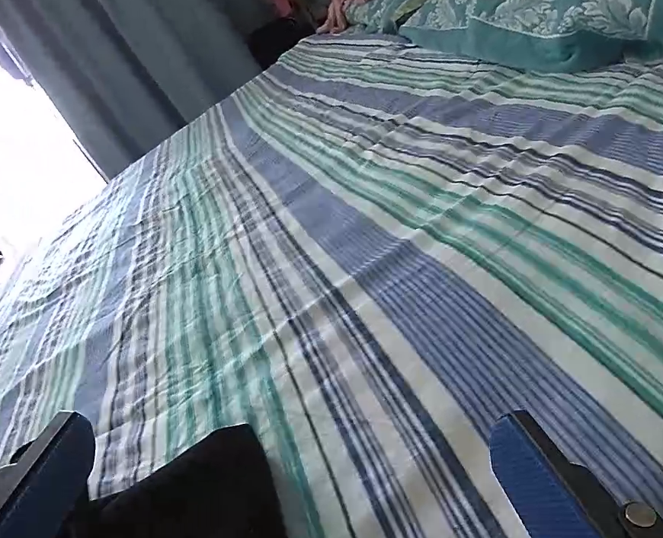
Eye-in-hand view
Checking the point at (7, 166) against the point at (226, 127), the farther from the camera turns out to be the point at (7, 166).
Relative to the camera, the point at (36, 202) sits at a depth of 286.7 cm.
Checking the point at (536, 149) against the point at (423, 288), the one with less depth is the point at (423, 288).
